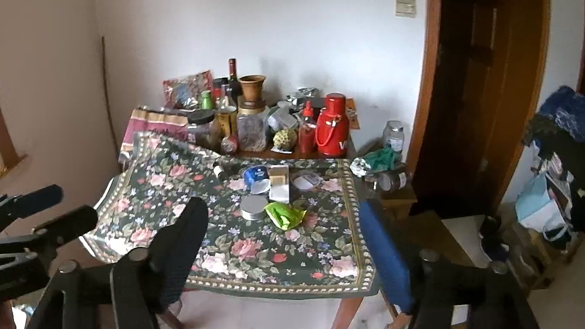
Question: is the red flask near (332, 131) closer to the camera than the cloth near (320, 259) or farther? one word please
Options: farther | closer
Answer: farther

Question: Is the red flask narrow enough for the fingers, given they open to 220 millimeters?
Options: No | Yes
Answer: Yes

Question: Does the cloth near (320, 259) need to move down or up in the image so that it reaches the red flask?
Options: down | up
Answer: up

